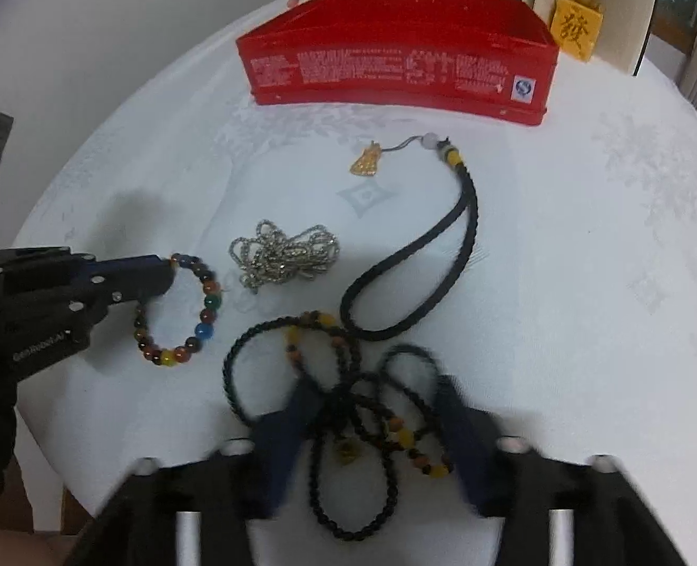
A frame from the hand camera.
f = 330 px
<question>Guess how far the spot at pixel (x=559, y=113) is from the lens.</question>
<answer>200 mm</answer>
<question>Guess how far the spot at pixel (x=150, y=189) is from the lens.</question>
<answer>222 mm</answer>
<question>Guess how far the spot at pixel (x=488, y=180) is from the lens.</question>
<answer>168 mm</answer>
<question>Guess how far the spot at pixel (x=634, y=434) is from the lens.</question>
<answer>86 mm</answer>
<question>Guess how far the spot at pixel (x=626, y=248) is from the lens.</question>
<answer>131 mm</answer>
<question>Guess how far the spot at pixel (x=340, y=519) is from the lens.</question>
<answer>97 mm</answer>
